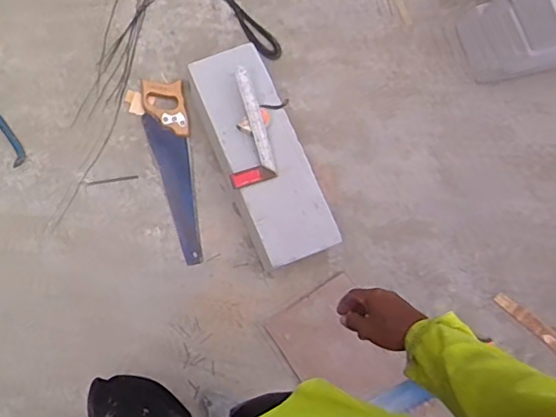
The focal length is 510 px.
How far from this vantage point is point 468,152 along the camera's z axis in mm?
1606

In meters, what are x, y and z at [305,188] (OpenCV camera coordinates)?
(0.057, -0.049, 1.380)

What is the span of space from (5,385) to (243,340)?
2.098 feet

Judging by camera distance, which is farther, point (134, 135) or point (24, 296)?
point (134, 135)

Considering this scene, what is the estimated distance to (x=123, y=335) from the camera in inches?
51.13

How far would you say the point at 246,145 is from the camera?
4.489ft

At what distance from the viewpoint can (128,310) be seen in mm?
1322

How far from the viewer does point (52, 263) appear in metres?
1.308

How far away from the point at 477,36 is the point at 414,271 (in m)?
0.677

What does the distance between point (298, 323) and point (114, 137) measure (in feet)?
2.369

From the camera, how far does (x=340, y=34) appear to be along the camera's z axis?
5.414 feet

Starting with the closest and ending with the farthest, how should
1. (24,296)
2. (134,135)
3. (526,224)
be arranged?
1. (24,296)
2. (134,135)
3. (526,224)

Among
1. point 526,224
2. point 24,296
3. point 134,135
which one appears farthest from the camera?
point 526,224

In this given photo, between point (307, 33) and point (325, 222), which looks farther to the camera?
point (307, 33)

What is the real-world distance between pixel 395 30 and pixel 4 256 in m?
1.329

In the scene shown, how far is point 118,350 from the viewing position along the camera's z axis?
1284 mm

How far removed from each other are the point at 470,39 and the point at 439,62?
92 mm

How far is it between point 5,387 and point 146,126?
810 mm

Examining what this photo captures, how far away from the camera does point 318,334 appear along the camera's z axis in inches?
54.64

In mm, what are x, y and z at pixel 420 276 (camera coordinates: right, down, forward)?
(360, 186, 1500)

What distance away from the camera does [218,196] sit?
143.2cm

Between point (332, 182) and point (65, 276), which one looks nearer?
point (65, 276)

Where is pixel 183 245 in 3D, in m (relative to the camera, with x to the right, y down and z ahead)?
(-0.262, 0.102, 1.387)
